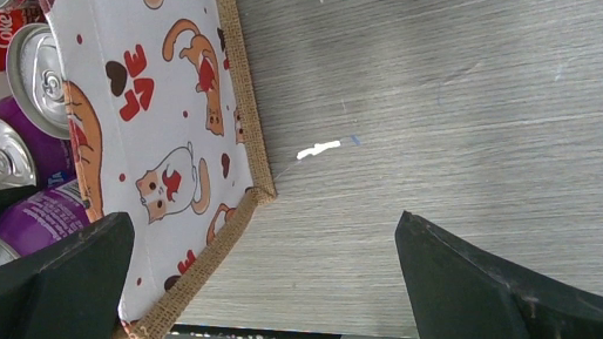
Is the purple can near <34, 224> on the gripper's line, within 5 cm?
no

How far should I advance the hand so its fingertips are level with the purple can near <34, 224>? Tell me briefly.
The approach depth from the fingertips to the purple can near <34, 224> is about 1.1 in.

